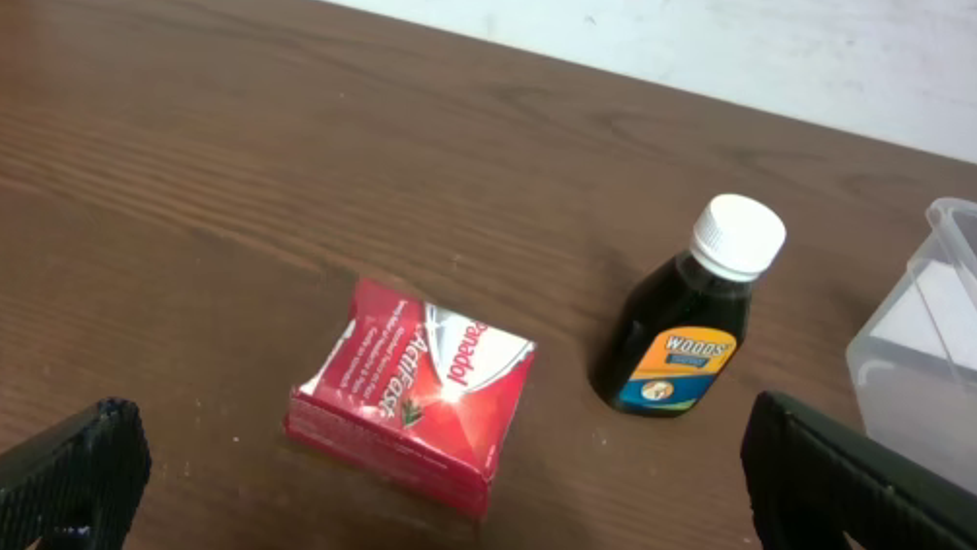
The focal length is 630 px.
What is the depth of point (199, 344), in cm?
28.9
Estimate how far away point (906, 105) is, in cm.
56.3
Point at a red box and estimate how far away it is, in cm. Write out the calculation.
Pixel: (406, 405)
Edge pixels: (325, 361), (506, 430)
Span in the image = √((506 − 325)² + (430 − 361)²) = 194 px
Physical span ≈ 7.6 cm
Depth = focal length × physical span / span in the image = 630 × 7.6 / 194 = 24.7 cm
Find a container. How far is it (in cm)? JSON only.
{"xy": [950, 346], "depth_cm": 26.9}
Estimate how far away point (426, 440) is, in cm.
23.5
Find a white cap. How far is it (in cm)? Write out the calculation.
Pixel: (739, 232)
Edge pixels: (702, 217), (772, 259)
Span in the image = √((772 − 702)² + (259 − 217)²) = 82 px
Physical span ≈ 3.0 cm
Depth = focal length × physical span / span in the image = 630 × 3.0 / 82 = 23.0 cm
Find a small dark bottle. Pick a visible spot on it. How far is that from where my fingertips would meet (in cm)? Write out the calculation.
Where the fingertips would meet: at (423, 428), depth ≈ 9.5 cm
Small dark bottle: at (673, 346), depth ≈ 26.6 cm
Ahead = object depth − fingertip depth = 26.6 − 9.5 = 17.1 cm
Right of the fingertips ≈ 10.3 cm
Down from the fingertips ≈ 2.6 cm
Distance = √(ahead² + right² + down²) = √(17.1² + 10.3² + 2.6²) = 20.1 cm
